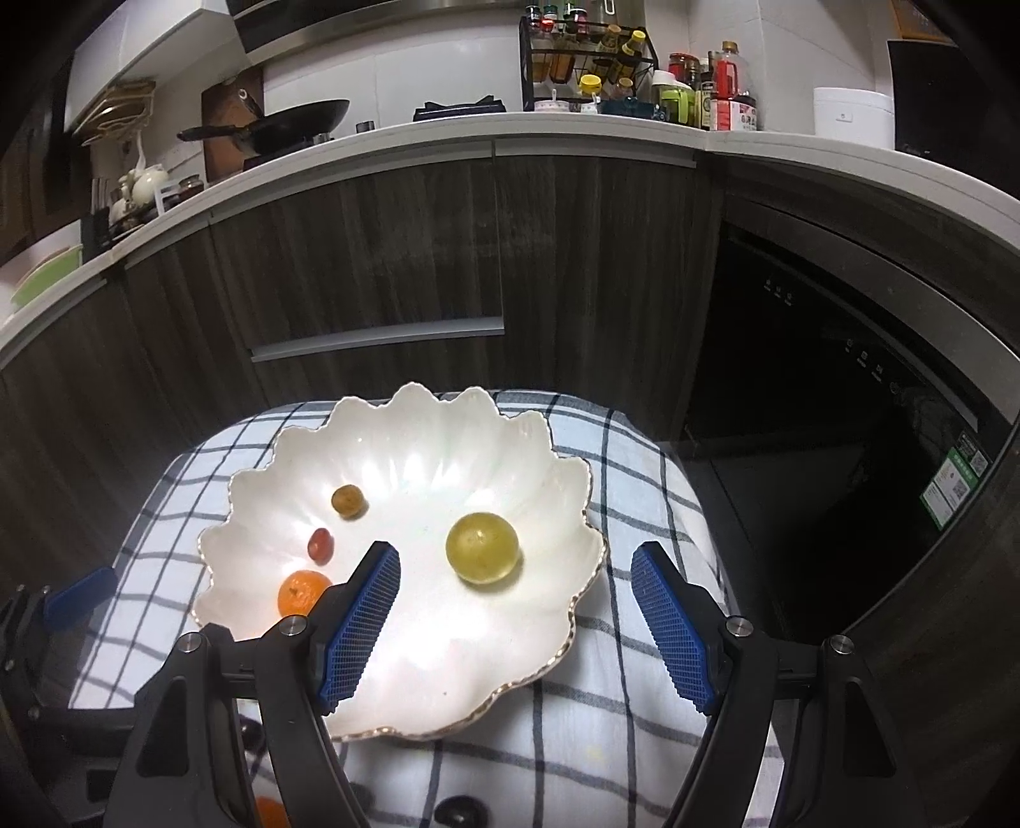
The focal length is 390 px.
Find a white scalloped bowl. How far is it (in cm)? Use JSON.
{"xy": [426, 461], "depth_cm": 33.5}
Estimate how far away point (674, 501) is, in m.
0.311
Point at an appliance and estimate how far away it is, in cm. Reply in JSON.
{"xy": [834, 418], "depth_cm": 36.3}
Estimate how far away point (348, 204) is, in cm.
56.3
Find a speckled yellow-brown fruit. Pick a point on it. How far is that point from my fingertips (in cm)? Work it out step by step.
Where the fingertips would meet: pixel (518, 547), depth ≈ 12.9 cm
Speckled yellow-brown fruit: pixel (483, 550), depth ≈ 24.3 cm
Ahead = object depth - fingertip depth = 24.3 - 12.9 = 11.4 cm
Right of the fingertips ≈ -2.1 cm
Down from the fingertips ≈ 3.5 cm
Distance = √(ahead² + right² + down²) = √(11.4² + (-2.1)² + 3.5²) = 12.1 cm
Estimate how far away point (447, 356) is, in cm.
78.0
